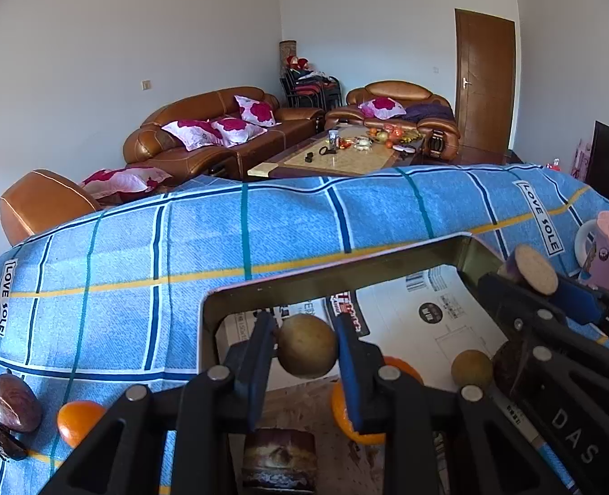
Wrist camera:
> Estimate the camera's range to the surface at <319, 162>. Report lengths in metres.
1.41 m
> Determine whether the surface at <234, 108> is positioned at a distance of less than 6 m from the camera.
yes
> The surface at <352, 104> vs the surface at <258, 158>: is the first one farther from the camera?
yes
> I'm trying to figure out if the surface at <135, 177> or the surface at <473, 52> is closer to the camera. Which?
the surface at <135, 177>
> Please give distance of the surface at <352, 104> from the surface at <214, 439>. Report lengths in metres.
3.73 m
